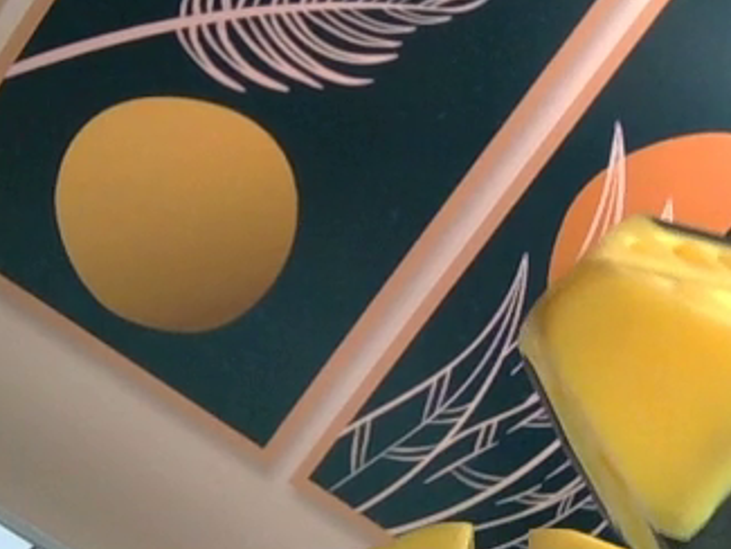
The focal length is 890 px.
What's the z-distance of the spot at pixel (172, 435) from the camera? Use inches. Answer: Roughly 28.2in from the viewpoint.
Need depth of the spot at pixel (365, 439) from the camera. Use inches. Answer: Roughly 27.8in from the viewpoint.
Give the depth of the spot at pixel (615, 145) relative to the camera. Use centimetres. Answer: Estimated at 63.7cm.
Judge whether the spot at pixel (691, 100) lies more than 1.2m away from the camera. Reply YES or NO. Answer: NO
